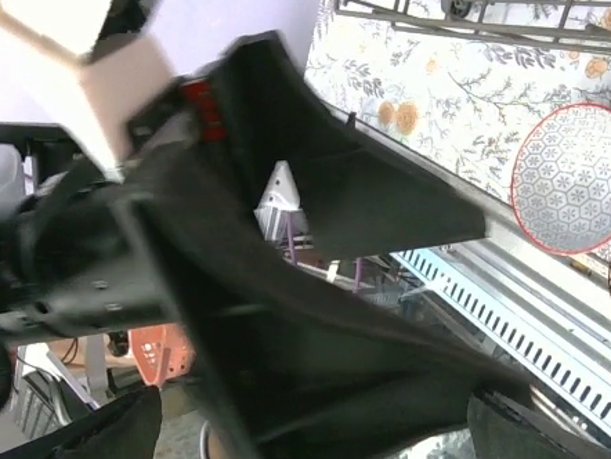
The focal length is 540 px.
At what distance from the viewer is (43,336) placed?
188 millimetres

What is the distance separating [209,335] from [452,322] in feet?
1.718

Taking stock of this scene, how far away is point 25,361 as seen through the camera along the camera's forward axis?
0.766 metres

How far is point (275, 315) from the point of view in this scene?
0.415ft

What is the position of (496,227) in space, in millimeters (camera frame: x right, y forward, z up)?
(197, 555, 2)

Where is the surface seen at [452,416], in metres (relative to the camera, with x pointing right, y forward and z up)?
(0.040, 0.144, -0.051)

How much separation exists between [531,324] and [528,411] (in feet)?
1.522

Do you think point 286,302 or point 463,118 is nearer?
point 286,302

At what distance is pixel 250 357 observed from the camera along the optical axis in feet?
0.444

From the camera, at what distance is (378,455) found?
0.494 ft

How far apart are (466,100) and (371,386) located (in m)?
0.503

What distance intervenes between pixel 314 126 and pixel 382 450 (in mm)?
125

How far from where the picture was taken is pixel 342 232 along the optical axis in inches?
9.47

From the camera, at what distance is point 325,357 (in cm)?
13.5

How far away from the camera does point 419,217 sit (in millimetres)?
229

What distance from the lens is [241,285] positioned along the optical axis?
119mm

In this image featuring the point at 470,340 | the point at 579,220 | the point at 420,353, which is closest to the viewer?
the point at 420,353

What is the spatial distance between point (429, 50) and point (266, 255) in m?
0.565

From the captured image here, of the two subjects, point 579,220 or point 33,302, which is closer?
point 33,302

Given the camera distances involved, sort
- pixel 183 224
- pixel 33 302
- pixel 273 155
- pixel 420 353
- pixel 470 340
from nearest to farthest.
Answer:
pixel 183 224 < pixel 420 353 < pixel 33 302 < pixel 273 155 < pixel 470 340

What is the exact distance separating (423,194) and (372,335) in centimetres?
10.5

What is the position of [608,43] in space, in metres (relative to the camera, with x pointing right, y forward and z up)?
(0.253, 0.454, 0.155)
